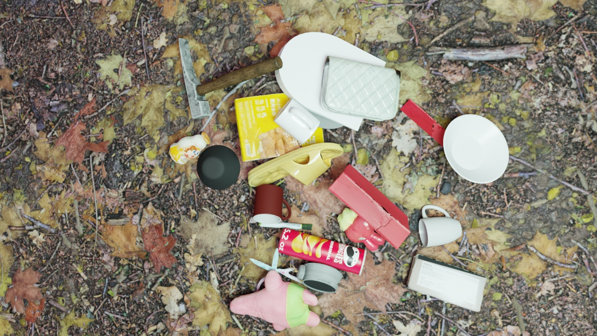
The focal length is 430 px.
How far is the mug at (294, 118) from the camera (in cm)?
104.7
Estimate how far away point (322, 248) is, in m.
1.082
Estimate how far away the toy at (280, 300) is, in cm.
111.9
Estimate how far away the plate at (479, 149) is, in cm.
104.8
